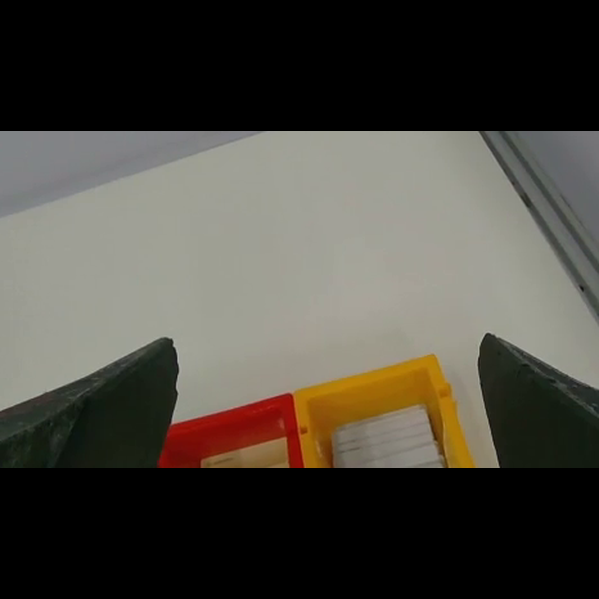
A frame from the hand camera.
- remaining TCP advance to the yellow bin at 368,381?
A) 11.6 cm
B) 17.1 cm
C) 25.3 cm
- A
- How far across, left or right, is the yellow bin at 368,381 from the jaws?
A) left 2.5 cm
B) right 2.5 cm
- B
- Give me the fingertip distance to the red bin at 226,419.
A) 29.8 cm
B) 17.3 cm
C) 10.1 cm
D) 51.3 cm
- A
